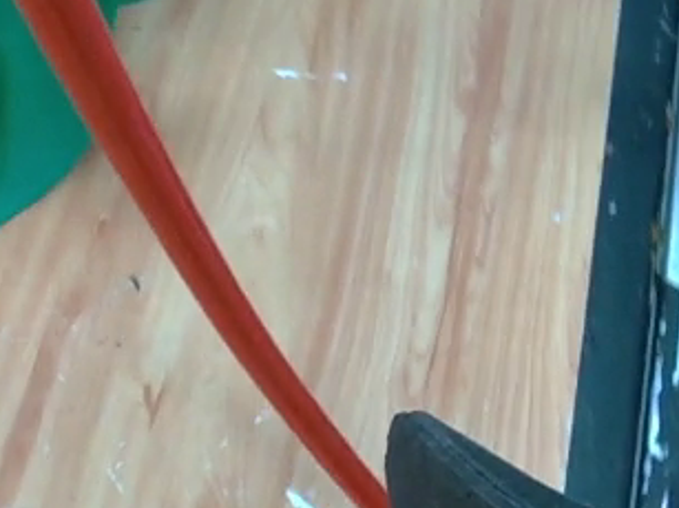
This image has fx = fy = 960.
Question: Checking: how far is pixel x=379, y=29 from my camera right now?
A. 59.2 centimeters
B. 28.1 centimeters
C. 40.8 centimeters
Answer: A.

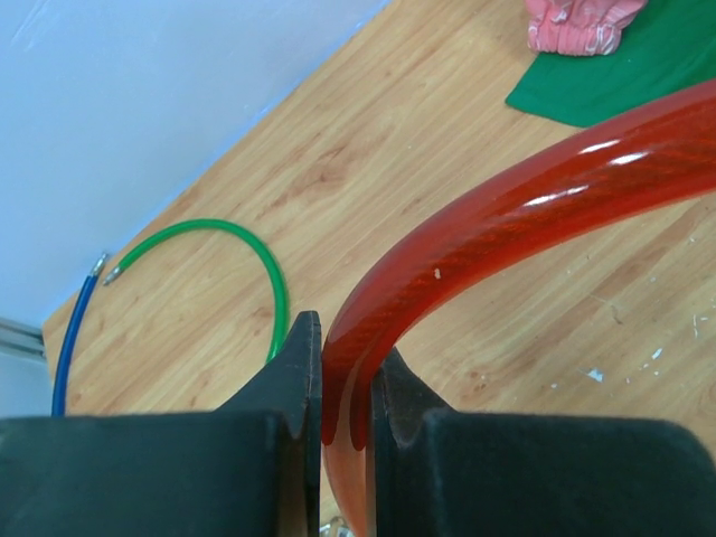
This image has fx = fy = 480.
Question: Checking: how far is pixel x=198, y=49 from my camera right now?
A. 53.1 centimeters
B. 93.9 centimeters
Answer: A.

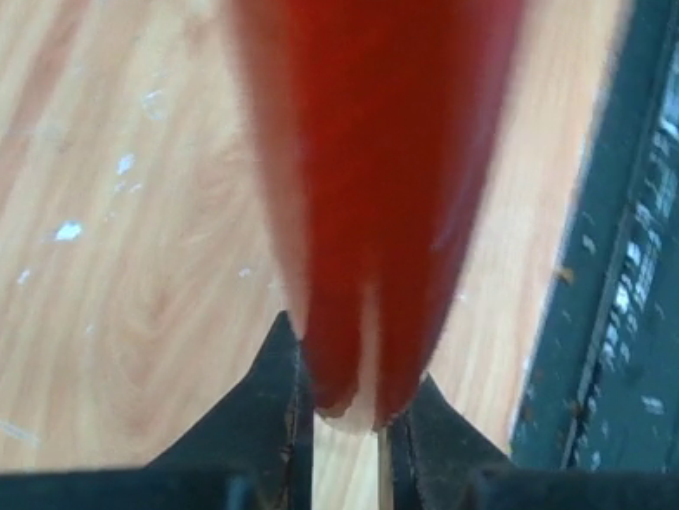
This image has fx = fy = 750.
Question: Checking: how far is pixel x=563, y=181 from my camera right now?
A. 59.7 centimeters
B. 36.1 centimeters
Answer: B.

